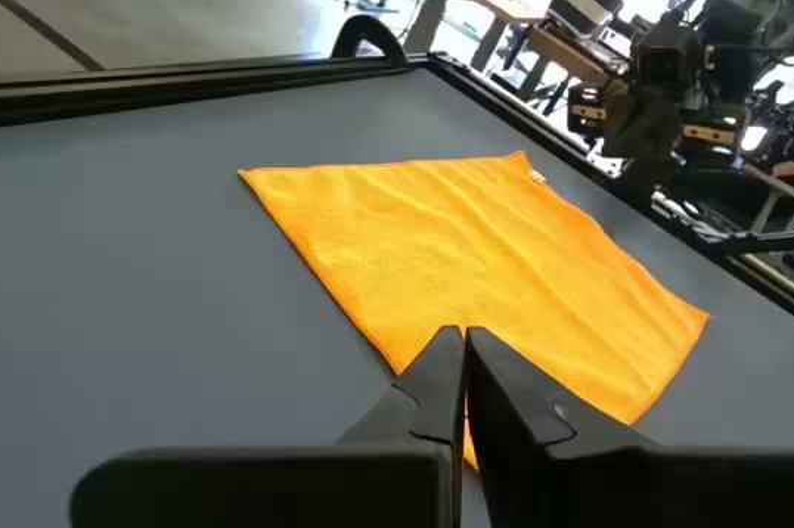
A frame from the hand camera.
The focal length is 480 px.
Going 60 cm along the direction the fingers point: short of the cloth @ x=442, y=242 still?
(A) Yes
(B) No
B
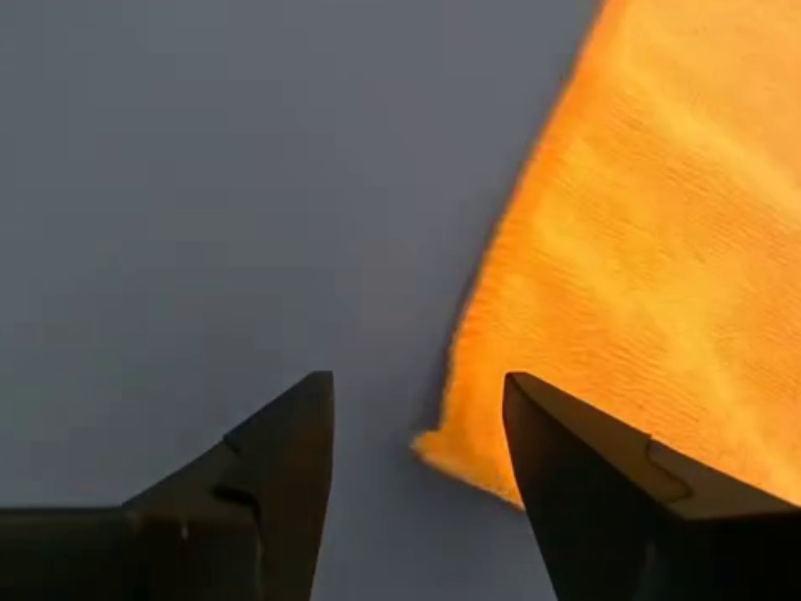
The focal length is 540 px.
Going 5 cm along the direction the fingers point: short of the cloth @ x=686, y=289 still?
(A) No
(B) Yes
A
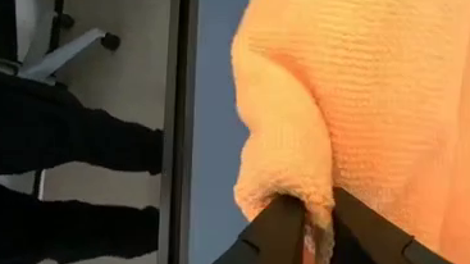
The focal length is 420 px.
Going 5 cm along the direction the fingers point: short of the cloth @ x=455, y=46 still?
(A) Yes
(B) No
B
